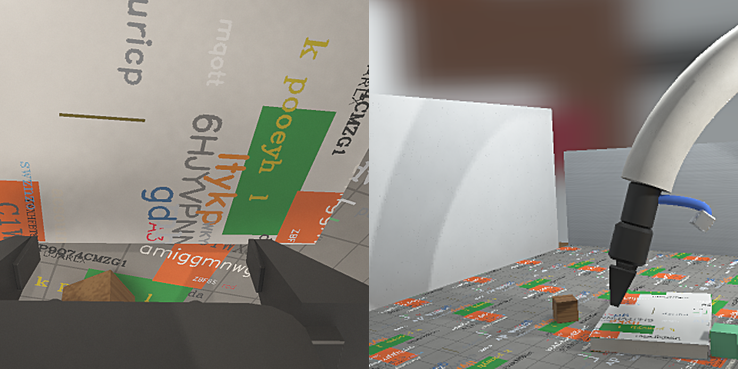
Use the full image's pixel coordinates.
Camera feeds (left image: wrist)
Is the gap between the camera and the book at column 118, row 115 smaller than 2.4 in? No.
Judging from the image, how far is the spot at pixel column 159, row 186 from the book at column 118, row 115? 1.5 in.
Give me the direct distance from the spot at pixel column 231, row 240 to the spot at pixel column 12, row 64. 4.9 in.
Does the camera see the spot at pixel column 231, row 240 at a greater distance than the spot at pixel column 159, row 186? Yes.
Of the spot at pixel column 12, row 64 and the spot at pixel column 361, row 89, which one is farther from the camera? The spot at pixel column 361, row 89.
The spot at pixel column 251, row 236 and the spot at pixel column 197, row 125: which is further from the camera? The spot at pixel column 251, row 236.
